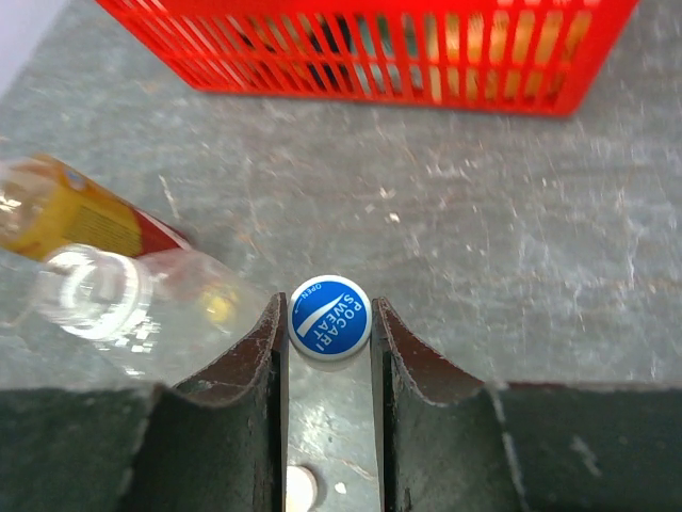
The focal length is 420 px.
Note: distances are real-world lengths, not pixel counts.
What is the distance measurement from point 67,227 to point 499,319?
0.298 metres

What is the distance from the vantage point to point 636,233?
0.286 metres

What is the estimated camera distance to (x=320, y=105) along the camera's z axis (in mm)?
407

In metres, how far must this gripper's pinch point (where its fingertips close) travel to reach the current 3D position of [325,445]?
0.185

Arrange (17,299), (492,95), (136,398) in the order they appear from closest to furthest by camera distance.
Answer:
(136,398) < (492,95) < (17,299)

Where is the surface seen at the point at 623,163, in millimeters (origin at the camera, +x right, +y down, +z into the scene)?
(211, -69, 306)

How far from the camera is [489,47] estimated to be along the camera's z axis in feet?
0.894

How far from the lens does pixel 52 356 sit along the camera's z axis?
391mm

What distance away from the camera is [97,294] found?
0.465 feet

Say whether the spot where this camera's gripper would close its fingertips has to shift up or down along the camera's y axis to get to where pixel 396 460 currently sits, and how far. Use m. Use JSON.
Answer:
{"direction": "down", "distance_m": 0.021}

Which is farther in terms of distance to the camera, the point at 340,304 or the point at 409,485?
the point at 340,304

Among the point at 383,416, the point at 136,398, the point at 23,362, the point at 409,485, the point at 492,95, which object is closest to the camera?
the point at 136,398

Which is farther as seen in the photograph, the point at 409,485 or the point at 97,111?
the point at 97,111

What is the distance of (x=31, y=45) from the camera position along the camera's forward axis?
60.8 centimetres

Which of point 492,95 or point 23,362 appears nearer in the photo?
point 492,95

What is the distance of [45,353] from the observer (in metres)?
0.395

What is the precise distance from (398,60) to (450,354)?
0.219 meters

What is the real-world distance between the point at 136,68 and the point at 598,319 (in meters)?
0.558

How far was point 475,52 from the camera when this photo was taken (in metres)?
0.285

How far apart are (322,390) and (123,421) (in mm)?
289

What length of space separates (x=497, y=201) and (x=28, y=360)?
0.452 metres

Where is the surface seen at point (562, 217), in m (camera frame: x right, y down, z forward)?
(0.164, -0.030, 0.304)

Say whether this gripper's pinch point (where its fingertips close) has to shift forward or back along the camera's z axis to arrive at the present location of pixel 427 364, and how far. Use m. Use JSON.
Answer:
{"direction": "back", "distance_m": 0.061}

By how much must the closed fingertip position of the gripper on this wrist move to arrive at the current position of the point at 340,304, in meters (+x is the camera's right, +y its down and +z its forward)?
(0.003, -0.002, -0.014)

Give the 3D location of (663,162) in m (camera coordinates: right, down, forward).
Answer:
(0.234, -0.068, 0.298)

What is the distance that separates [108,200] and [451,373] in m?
0.291

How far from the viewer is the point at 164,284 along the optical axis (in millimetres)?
163
